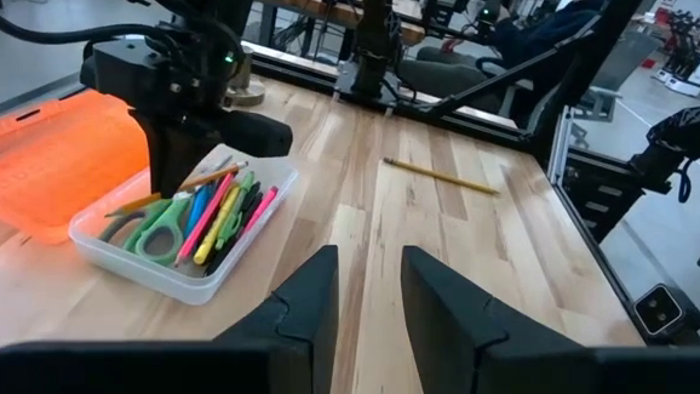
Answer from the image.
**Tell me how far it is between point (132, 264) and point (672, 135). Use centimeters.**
It's about 94.4 cm.

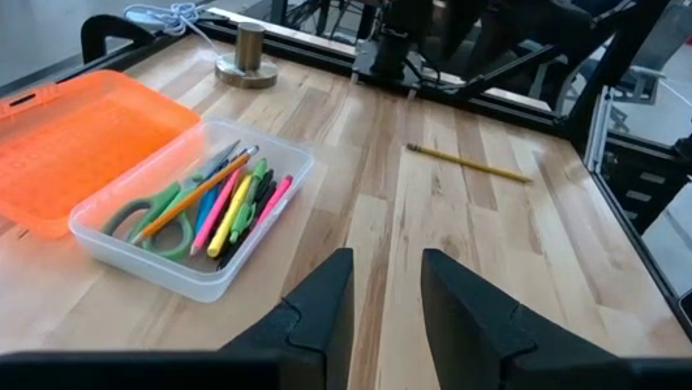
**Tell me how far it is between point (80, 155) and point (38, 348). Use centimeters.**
It's about 21.0 cm.

